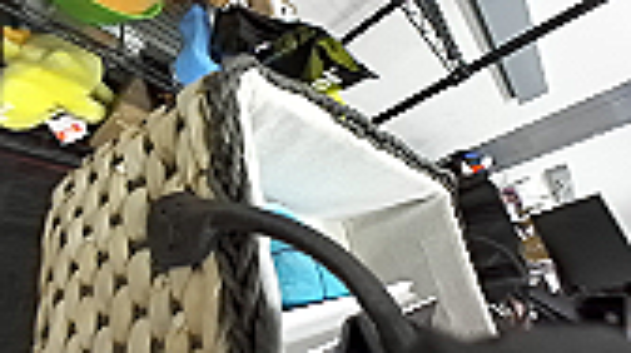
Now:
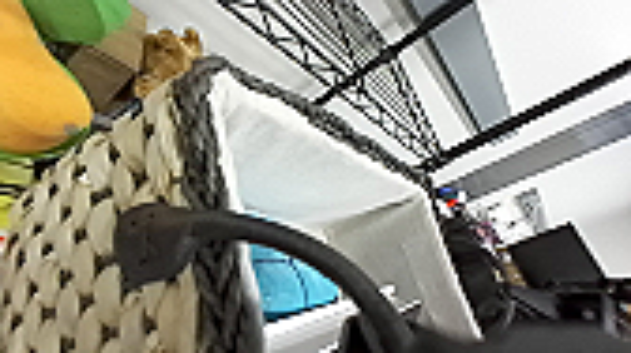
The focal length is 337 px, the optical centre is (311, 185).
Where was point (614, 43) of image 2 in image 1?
out of view
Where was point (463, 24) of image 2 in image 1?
out of view
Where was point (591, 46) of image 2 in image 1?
out of view
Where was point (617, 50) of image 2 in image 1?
out of view
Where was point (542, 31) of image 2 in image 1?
out of view
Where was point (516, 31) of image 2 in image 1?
out of view
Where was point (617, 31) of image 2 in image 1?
out of view
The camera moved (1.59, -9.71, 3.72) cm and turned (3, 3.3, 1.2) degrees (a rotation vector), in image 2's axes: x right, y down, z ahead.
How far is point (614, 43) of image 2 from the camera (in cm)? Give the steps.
Same point in image 1: out of view, so can't triangulate
Depth by eye ≈ 92.3 cm
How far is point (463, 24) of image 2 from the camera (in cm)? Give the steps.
Same point in image 1: out of view, so can't triangulate
Depth by eye ≈ 76.3 cm
